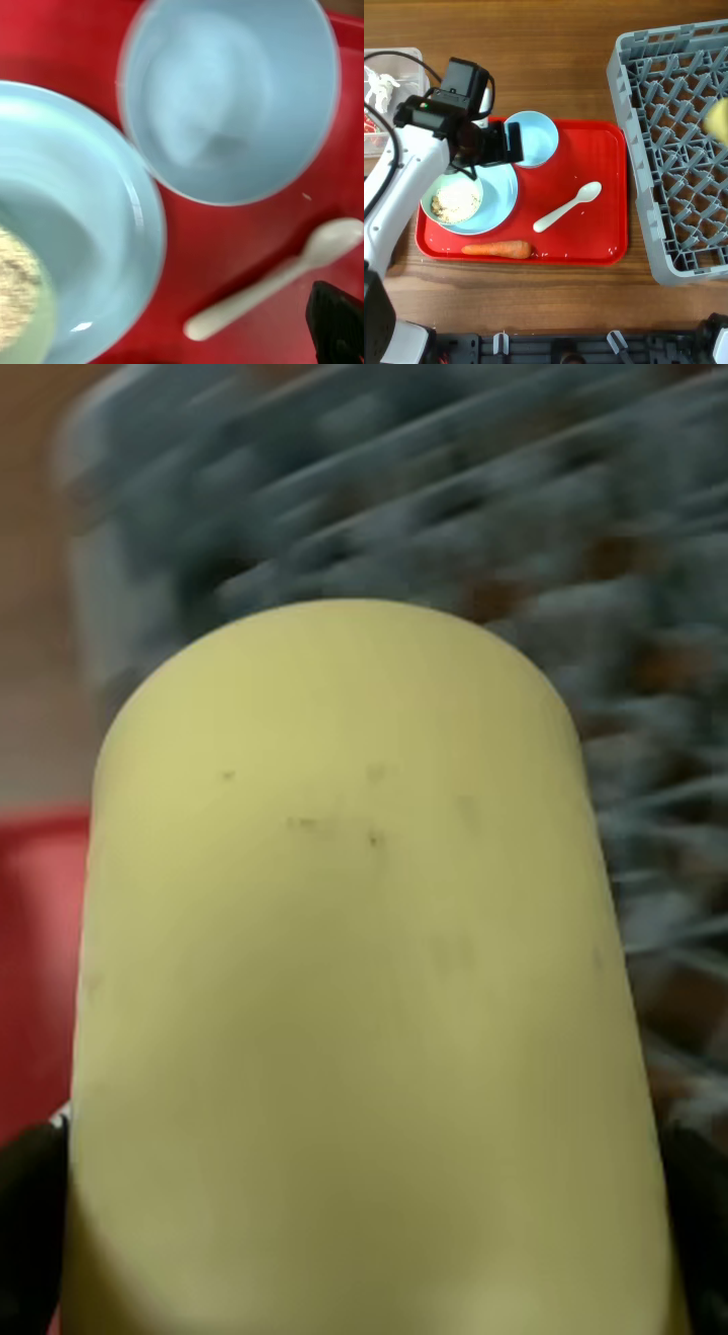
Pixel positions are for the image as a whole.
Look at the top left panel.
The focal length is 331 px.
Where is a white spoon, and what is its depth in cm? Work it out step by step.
Pixel: (283, 278)
Endpoints: (190, 339), (360, 221)
Size in the image = sqrt((360 - 190)^2 + (339 - 221)^2) = 207 px
Real size: about 15.7 cm
Distance from the camera = focal length * real size / size in the image = 331 * 15.7 / 207 = 25.1 cm
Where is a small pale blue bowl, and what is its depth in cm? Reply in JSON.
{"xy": [232, 95], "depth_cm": 21.5}
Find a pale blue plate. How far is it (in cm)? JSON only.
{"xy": [28, 160], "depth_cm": 19.5}
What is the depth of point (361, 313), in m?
0.07
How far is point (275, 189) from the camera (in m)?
0.19
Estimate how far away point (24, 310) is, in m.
0.20
